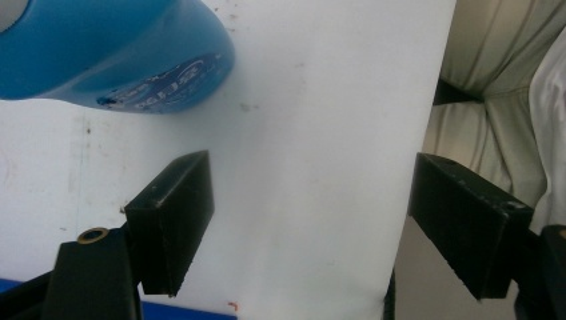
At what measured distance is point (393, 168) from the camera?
261 mm

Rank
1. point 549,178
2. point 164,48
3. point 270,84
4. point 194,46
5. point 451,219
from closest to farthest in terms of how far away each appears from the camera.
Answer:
point 451,219 < point 164,48 < point 194,46 < point 270,84 < point 549,178

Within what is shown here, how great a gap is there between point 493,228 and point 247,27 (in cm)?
22.8

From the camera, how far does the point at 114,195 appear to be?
0.26m

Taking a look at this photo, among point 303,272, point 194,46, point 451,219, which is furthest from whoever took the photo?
point 303,272

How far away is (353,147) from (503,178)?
0.24 metres

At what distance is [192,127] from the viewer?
0.25 meters

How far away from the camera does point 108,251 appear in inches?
2.44

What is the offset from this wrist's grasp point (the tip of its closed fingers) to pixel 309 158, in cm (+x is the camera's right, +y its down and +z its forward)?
(1.3, -0.9, 14.4)

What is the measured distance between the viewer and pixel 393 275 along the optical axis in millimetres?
286

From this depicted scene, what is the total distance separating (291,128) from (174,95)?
103 millimetres

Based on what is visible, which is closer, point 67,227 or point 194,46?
point 194,46

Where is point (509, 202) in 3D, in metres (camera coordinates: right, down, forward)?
(0.055, 0.010, 0.070)

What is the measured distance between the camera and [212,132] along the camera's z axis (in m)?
0.25

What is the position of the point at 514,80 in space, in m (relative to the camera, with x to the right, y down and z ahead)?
(0.296, -0.102, 0.368)

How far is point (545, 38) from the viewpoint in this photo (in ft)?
1.14

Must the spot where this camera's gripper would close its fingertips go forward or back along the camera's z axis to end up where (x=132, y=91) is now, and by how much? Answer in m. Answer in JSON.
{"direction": "forward", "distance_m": 0.028}

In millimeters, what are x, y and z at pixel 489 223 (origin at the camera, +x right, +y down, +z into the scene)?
(50, 15, 70)

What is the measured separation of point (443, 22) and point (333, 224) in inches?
7.86

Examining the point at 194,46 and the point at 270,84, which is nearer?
the point at 194,46

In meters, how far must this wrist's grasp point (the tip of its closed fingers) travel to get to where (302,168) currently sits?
0.14

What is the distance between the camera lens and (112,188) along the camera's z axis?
0.26 metres

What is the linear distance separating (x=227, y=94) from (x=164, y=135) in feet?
0.21

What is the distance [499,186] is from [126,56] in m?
0.42

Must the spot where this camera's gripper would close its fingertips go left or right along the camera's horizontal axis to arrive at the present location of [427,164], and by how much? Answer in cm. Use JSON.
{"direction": "right", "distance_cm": 3.8}

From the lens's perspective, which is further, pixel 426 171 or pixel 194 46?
pixel 194 46

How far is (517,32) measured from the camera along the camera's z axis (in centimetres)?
35.9
